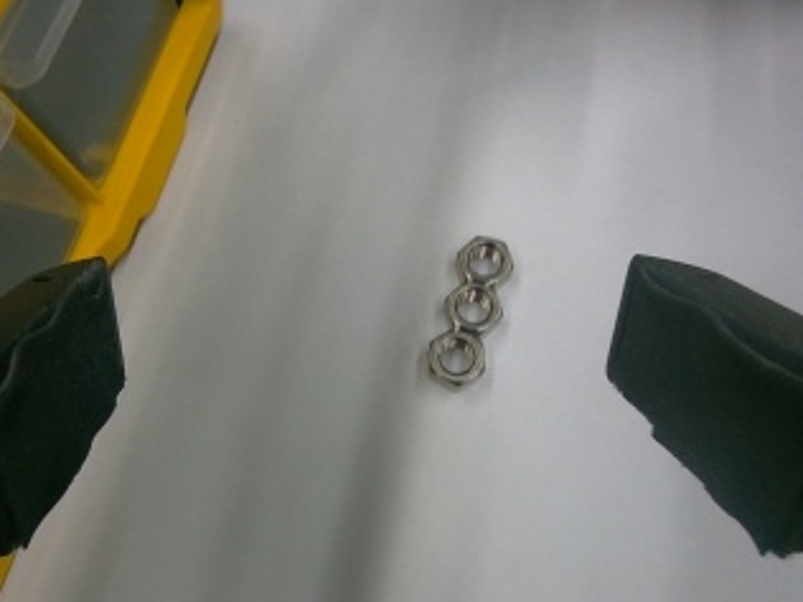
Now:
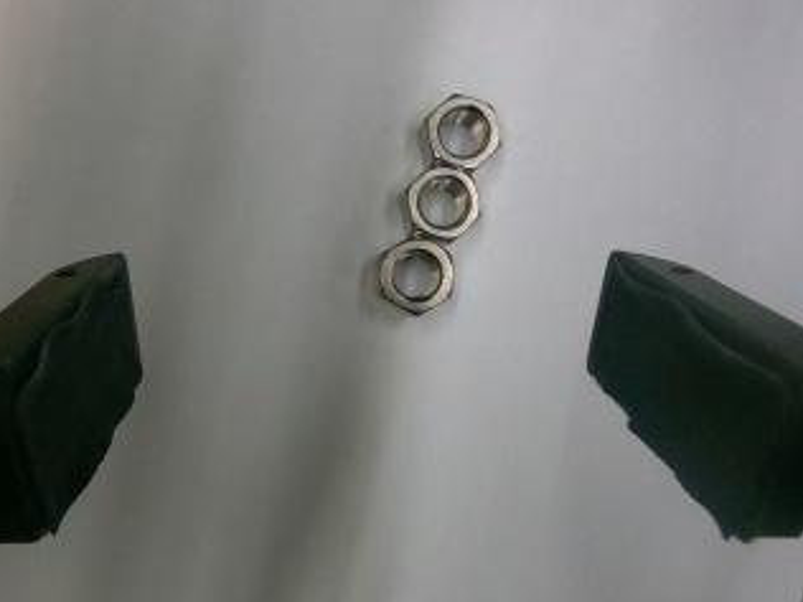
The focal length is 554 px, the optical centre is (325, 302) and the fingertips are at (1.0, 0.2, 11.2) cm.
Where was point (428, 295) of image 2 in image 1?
[466, 370]
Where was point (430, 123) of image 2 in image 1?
[461, 255]
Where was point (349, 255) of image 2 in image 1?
[408, 348]
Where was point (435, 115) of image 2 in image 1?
[465, 250]
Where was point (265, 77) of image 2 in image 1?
[348, 229]
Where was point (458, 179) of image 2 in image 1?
[482, 289]
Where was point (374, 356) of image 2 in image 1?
[427, 422]
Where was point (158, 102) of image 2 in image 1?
[277, 248]
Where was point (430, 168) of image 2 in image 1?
[463, 284]
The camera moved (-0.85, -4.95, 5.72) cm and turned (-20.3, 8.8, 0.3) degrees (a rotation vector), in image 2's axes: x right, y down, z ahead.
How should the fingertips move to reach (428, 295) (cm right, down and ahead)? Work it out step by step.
Same point in image 1: (466, 370)
Lens distortion: small
Without the rotation = (466, 370) rotated by (20.3, -8.8, -0.3) degrees = (379, 171)
Shift in y = 171 - 295 = -124 px
Pixels from centre = 171 - 302 = -131 px
Depth = (focal length × move down - pixels from centre × move ahead) / shift = (554 × (-4.95) - (-131) × 5.72) / (-124) = (-2742.3 - (-749.32)) / (-124) = -1992.98 / (-124) = 16.1 cm
Right of the camera = (x - centre x) × depth / focal length = (428 - 325) × 16.1 / 554 = 3.0 cm
Down from the camera = (y - centre y) × depth / focal length = (295 - 302) × 16.1 / 554 = -0.2 cm
Offset = (right, down, depth) - fingertips = (3.0, -0.2, 16.1) - (1.0, 0.2, 11.2) = (2.0, -0.4, 4.9) cm
If I closed now, would that point be between the fingertips? no
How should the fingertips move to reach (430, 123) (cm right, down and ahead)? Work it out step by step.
Same point in image 1: (461, 255)
Lens distortion: small
Without the rotation = (461, 255) rotated by (20.3, -8.8, -0.3) degrees = (381, 45)
Shift in y = 45 - 123 = -78 px
Pixels from centre = 45 - 302 = -257 px
Depth = (focal length × move down - pixels from centre × move ahead) / shift = (554 × (-4.95) - (-257) × 5.72) / (-78) = (-2742.3 - (-1470.04)) / (-78) = -1272.26 / (-78) = 16.3 cm
Right of the camera = (x - centre x) × depth / focal length = (430 - 325) × 16.3 / 554 = 3.1 cm
Down from the camera = (y - centre y) × depth / focal length = (123 - 302) × 16.3 / 554 = -5.3 cm
Offset = (right, down, depth) - fingertips = (3.1, -5.3, 16.3) - (1.0, 0.2, 11.2) = (2.1, -5.5, 5.1) cm
If I closed now, would that point be between the fingertips? no
